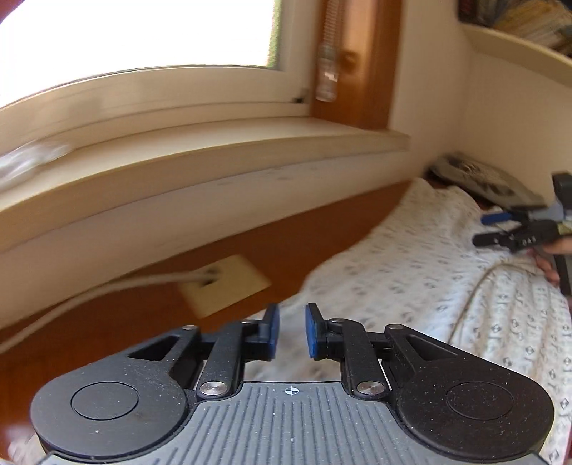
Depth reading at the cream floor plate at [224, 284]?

8.8 in

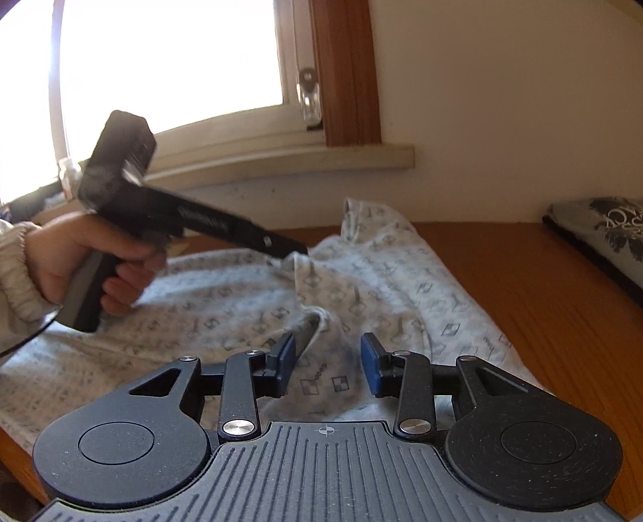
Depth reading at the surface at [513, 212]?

15.0 in

